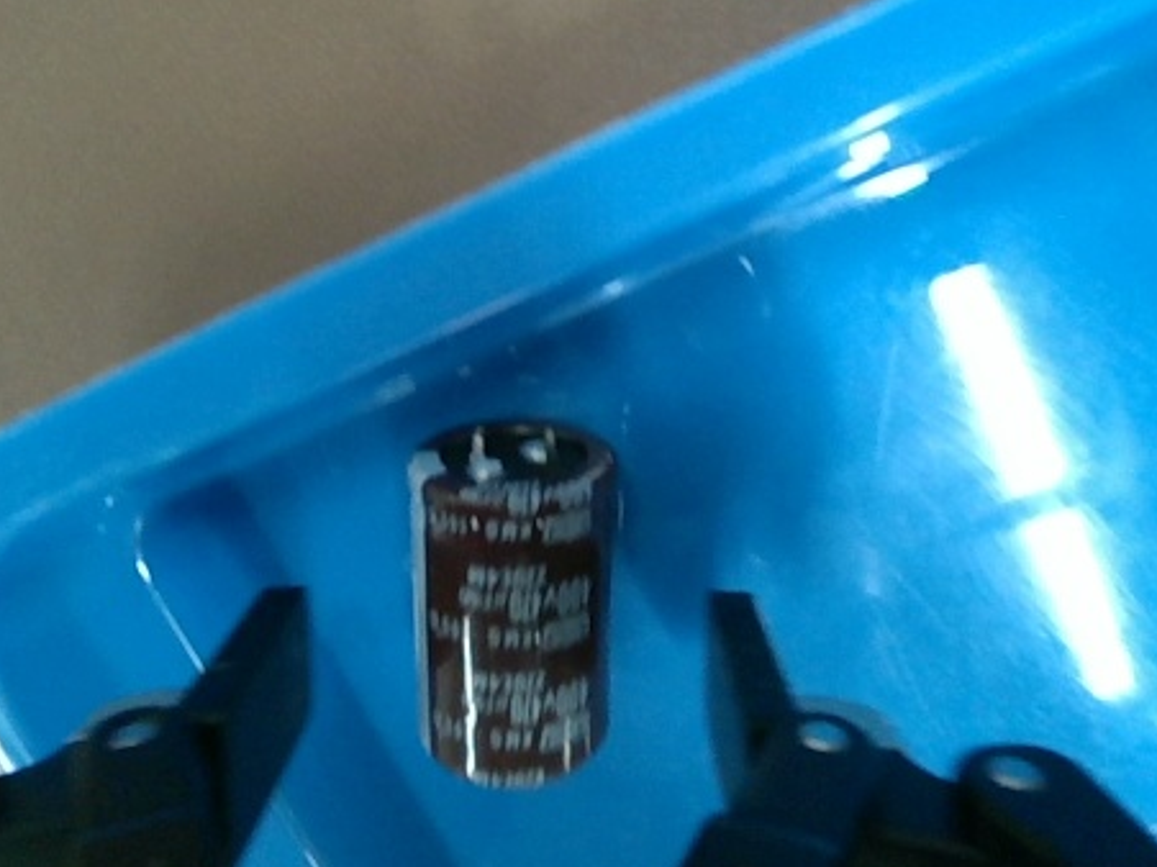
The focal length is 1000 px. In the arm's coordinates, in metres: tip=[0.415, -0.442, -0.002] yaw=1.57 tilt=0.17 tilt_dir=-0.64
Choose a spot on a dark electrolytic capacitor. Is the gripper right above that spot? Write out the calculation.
Dark electrolytic capacitor: at (511, 496)
Where the gripper would land: (505, 671)
Gap right in the image ≈ 0.008 m
Gap up in the image ≈ 0.044 m
Image right, in the arm's axes = (cos(yaw), sin(yaw)) = (cos(1.57), sin(1.57)) = (0.001, 1.000)
Image up, in the arm's axes = (-sin(yaw), cos(yaw)) = (-1.000, 0.001)
Move = gap right × image right + gap up × image up = 0.008 × (0.001, 1.000) + 0.044 × (-1.000, 0.001) = (-0.044, 0.008) m
Target = tip + move = (0.415, -0.442) + (-0.044, 0.008) = (0.371, -0.434) m
Length of the move = √((-0.044)² + 0.008²) = 0.045 m
Lined up (within 0.02 m)? 0.045 ≥ 0.02, so no
